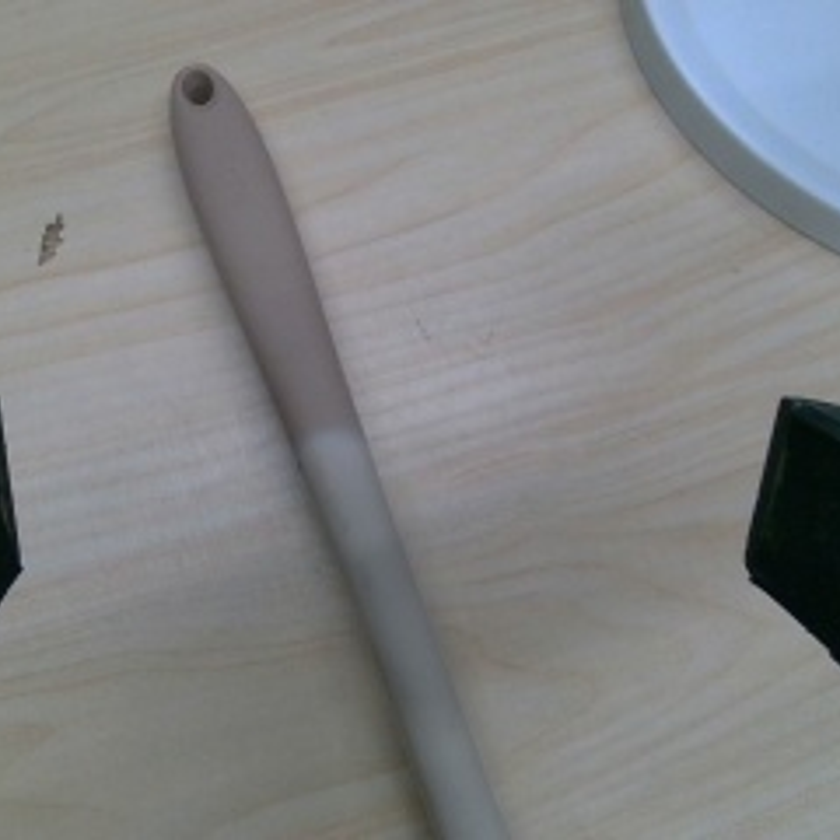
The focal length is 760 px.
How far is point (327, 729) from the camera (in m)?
0.16
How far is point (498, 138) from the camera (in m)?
0.21
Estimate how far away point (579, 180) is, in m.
0.20
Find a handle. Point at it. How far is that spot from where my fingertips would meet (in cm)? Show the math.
Where the fingertips would meet: pixel (397, 463), depth ≈ 11.2 cm
Handle: pixel (323, 421), depth ≈ 16.5 cm
Forward = object depth − fingertip depth = 16.5 − 11.2 = 5.3 cm
Right of the fingertips ≈ -1.1 cm
Down from the fingertips ≈ -0.6 cm
Straight-line distance = √(forward² + right² + down²) = √(5.3² + (-1.1)² + (-0.6)²) = 5.4 cm
